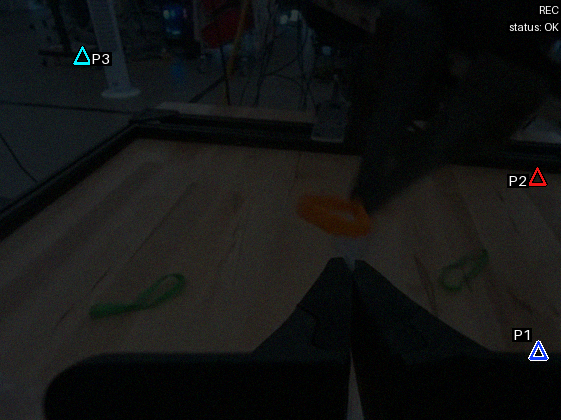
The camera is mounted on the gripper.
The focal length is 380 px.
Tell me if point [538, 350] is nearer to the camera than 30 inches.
yes
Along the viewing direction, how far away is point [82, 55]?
about 147.0 inches
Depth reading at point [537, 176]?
about 20.5 inches
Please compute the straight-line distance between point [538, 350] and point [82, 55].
about 170.0 inches
